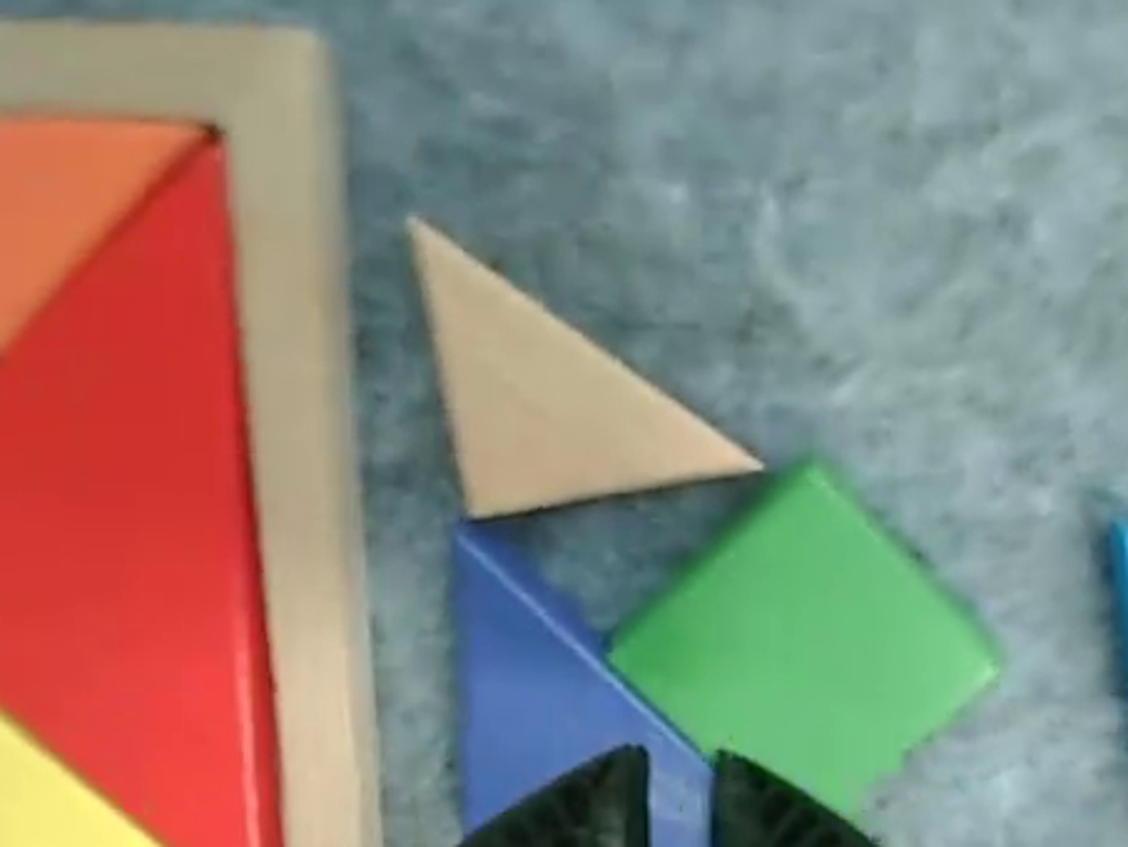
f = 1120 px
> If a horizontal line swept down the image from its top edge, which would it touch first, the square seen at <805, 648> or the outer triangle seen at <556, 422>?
the outer triangle
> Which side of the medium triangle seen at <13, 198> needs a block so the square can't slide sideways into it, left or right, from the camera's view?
right
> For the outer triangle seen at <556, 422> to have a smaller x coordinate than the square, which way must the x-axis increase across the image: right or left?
right
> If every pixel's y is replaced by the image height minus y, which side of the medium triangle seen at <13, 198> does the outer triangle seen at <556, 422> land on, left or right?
right
